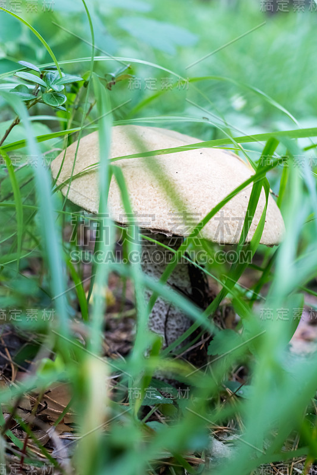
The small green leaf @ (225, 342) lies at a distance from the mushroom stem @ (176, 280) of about seventy-one millimetres.
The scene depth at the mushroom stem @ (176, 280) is three hundred nine millimetres.
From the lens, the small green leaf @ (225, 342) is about two hundred forty-eight millimetres away.
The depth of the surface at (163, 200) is two hundred thirty-seven millimetres.
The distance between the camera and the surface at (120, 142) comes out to two hundred sixty-five millimetres.
